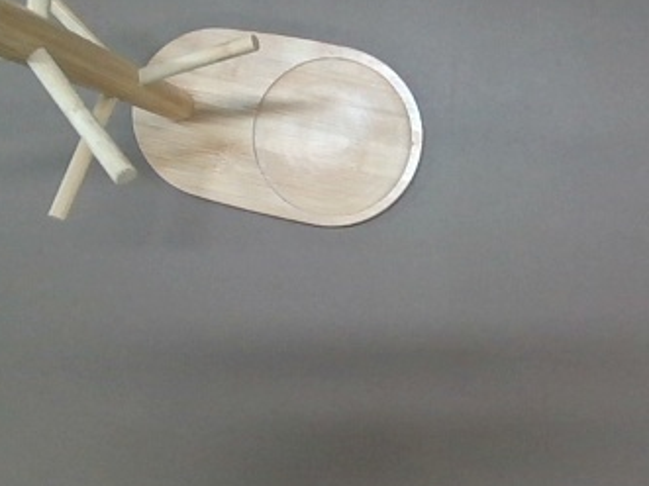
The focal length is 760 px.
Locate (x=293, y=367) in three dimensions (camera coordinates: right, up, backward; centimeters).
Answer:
(-2.3, -9.7, -60.2)

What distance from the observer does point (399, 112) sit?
575 millimetres

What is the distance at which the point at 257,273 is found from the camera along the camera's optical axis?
0.601m

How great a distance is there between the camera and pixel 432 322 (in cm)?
58.9

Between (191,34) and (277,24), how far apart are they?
0.213ft

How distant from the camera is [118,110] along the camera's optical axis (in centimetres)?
60.6

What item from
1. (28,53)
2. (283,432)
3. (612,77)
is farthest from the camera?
(283,432)

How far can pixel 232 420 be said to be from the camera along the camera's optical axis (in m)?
0.610

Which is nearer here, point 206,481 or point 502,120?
point 502,120

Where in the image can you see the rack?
(79, 73)

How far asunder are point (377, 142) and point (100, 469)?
33.3 centimetres

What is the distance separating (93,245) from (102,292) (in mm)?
37

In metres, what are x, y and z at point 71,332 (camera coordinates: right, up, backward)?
(-0.192, -0.069, -0.619)

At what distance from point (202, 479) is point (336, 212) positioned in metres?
0.234

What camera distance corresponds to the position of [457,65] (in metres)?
0.576

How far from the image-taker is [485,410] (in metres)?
0.588

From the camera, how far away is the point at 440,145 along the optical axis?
581 millimetres

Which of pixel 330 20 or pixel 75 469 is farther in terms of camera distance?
pixel 75 469
